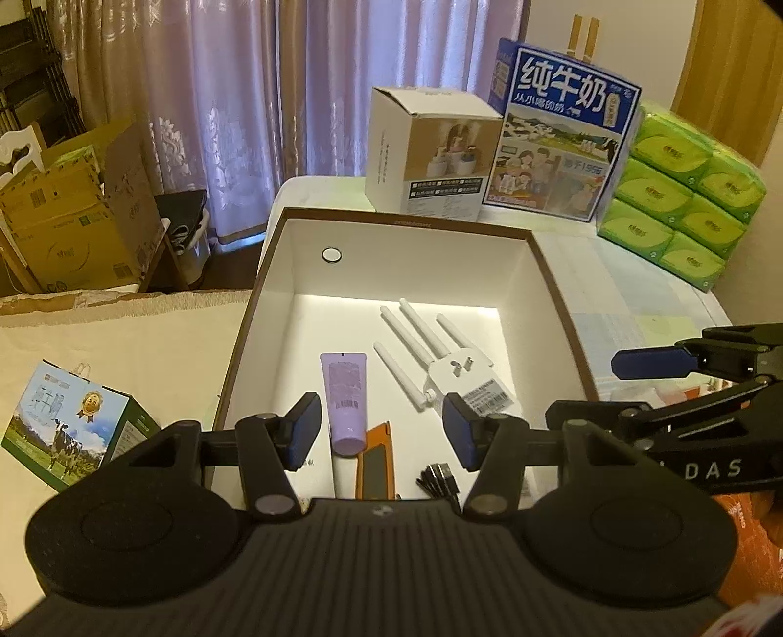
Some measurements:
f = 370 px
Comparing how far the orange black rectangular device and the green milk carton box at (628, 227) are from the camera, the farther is the green milk carton box.
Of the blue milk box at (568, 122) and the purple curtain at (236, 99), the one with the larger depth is the purple curtain.
